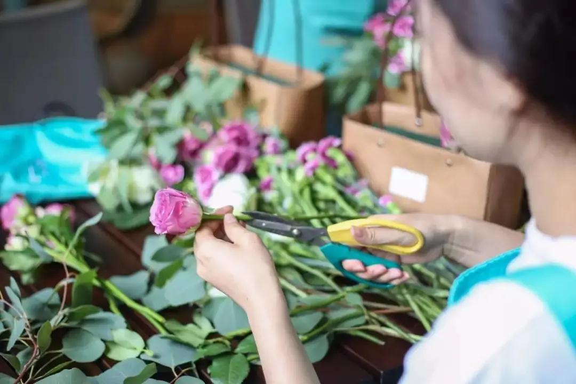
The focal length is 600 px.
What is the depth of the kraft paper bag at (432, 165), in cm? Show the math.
Opposite edges: (342, 147), (522, 178)
Physical span: about 27.9 cm
Apparent span = sqrt((522 - 342)^2 + (178 - 147)^2) = 183 px
Depth = focal length * physical span / apparent span = 600 * 27.9 / 183 = 91.5 cm
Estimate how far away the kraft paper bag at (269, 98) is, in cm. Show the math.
Opposite edges: (189, 60), (325, 107)
Physical span: about 28.6 cm
Apparent span = sqrt((325 - 189)^2 + (107 - 60)^2) = 144 px
Depth = focal length * physical span / apparent span = 600 * 28.6 / 144 = 119.2 cm
